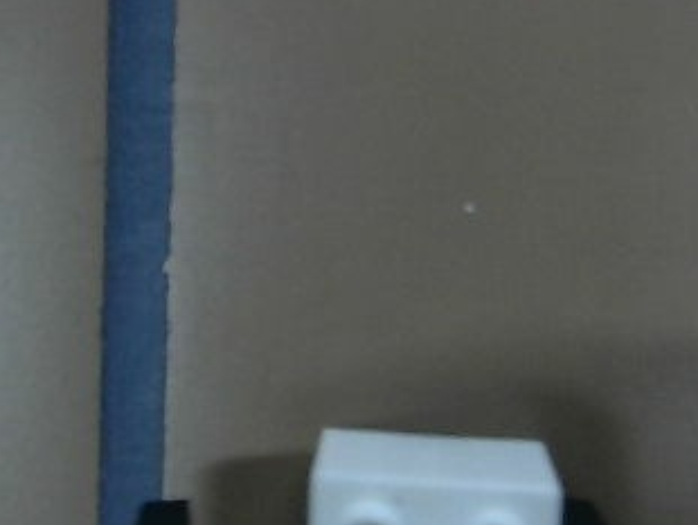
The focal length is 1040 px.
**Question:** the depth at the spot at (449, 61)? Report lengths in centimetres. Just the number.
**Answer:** 15.4

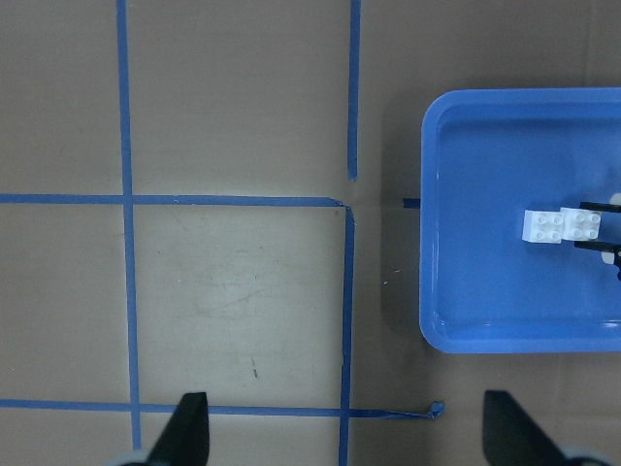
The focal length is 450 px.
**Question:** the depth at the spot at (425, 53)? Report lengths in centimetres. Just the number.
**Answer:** 45.9

